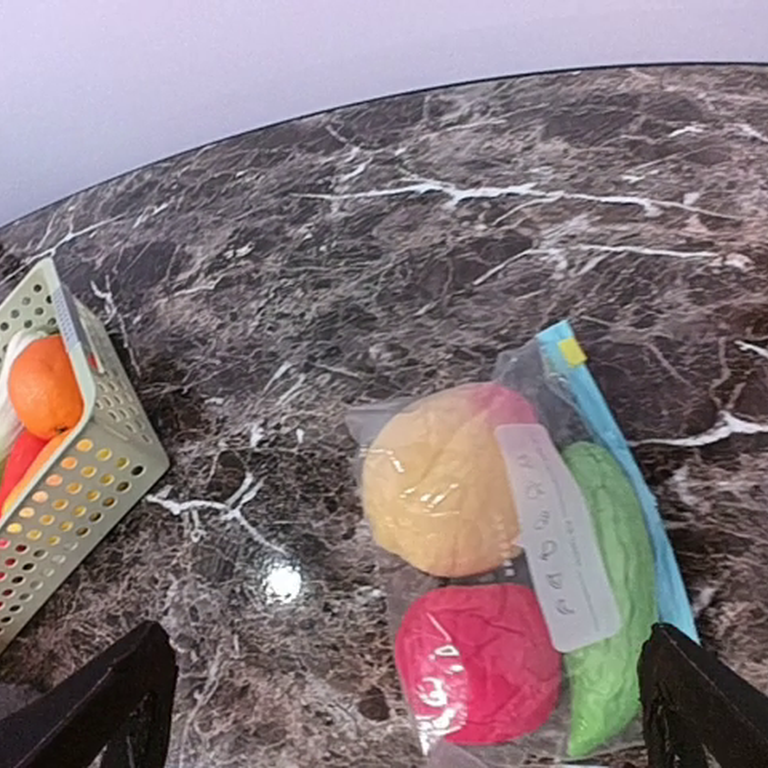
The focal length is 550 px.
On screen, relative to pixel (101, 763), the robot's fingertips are higher.
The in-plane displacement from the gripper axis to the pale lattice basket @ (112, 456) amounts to 17.2 cm left and 7.4 cm down.
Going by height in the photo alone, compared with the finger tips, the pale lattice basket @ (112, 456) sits higher.
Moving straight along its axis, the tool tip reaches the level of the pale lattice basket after 17.9 cm.
